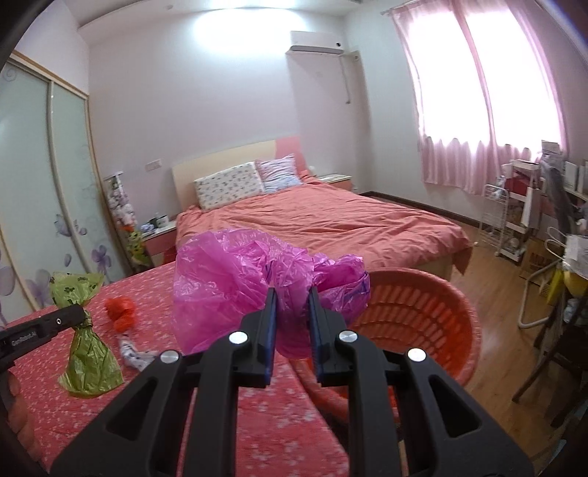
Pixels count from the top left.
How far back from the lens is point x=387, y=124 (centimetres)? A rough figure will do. 252 centimetres
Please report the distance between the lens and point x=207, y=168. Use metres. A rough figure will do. 2.21 metres
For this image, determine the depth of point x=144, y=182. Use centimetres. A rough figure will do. 204 centimetres
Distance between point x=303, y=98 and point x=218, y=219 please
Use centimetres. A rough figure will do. 191 centimetres
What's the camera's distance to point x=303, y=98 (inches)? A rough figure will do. 97 inches
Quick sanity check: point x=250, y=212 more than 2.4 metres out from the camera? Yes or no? No
